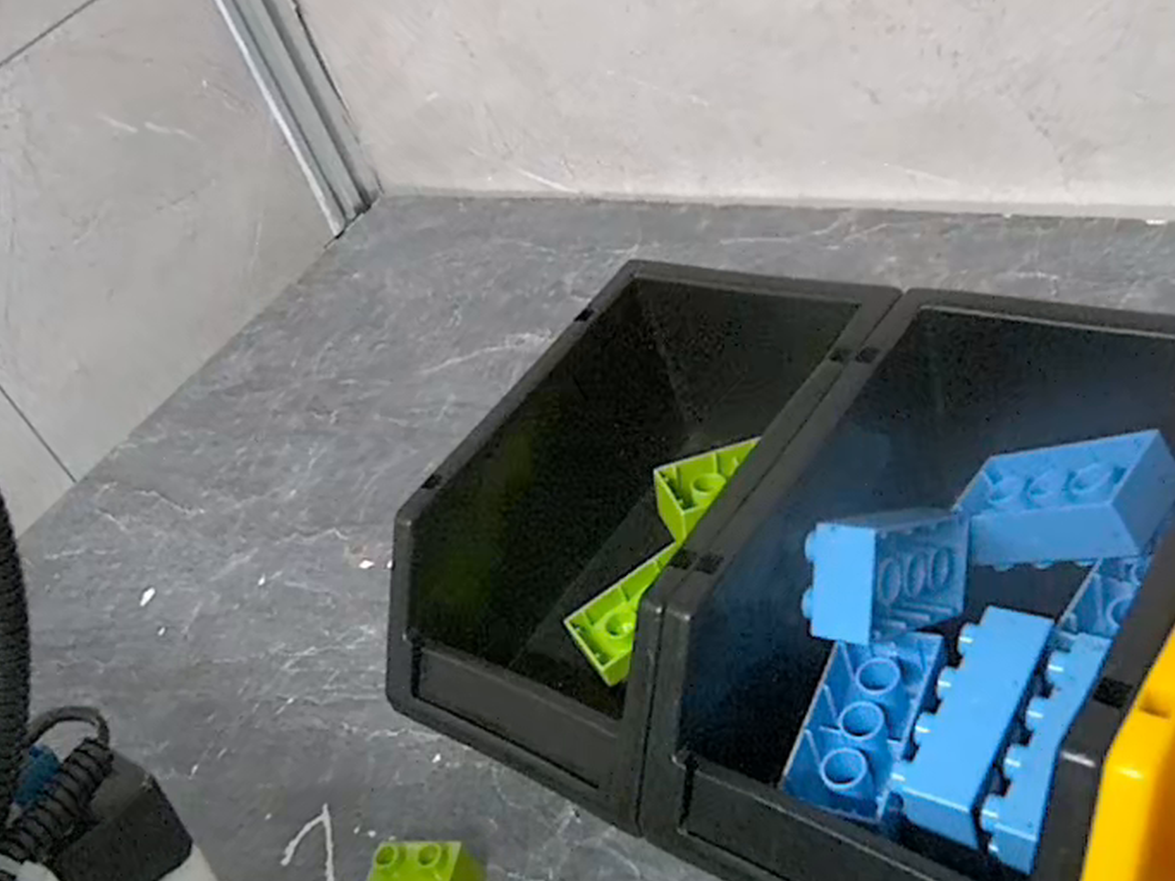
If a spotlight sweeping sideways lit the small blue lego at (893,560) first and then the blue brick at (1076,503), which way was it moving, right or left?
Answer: Right.
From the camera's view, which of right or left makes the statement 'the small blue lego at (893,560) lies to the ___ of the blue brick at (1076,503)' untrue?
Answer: Right.
